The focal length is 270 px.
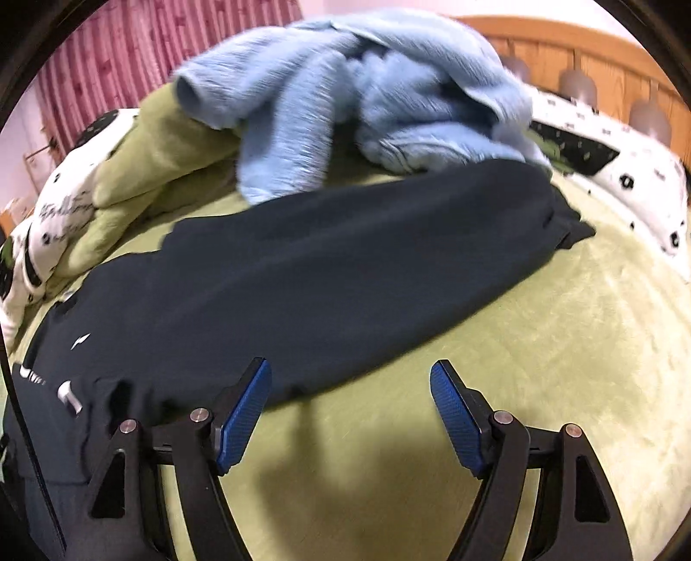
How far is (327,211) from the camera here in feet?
0.80

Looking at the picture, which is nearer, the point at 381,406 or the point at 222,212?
the point at 381,406

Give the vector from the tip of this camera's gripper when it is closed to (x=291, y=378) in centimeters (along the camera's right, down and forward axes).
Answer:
(-3.6, 1.3, 1.7)

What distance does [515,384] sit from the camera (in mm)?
130

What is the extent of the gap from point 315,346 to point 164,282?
0.19 m

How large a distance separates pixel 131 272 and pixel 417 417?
383mm

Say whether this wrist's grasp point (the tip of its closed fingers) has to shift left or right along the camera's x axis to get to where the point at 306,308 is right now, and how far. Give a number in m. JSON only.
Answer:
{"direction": "left", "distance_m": 0.032}

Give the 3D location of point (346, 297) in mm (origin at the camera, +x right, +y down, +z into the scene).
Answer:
(-3, 2, 183)

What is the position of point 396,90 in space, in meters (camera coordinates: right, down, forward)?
(0.052, -0.233, 0.236)

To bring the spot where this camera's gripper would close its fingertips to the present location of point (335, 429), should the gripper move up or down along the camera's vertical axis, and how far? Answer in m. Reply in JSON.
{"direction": "down", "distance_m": 0.038}

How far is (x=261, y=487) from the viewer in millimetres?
113

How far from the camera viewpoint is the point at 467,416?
74 millimetres

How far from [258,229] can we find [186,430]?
215mm

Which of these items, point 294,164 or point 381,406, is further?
point 294,164

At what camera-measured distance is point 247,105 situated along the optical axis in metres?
0.21

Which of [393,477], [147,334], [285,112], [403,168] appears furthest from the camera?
[403,168]

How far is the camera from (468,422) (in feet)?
0.24

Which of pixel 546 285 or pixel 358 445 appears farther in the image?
pixel 546 285

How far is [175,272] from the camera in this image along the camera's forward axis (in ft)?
0.76

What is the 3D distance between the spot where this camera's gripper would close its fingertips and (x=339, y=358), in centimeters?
2.4

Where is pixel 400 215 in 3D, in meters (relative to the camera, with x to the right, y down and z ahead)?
(0.041, -0.066, 0.216)

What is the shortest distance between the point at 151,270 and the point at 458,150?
382 mm

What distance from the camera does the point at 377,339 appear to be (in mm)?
156

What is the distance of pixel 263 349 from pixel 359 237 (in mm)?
115

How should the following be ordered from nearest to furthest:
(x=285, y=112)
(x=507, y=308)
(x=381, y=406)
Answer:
(x=381, y=406) < (x=507, y=308) < (x=285, y=112)

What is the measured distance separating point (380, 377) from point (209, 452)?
10.8cm

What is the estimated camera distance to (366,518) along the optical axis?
0.319 ft
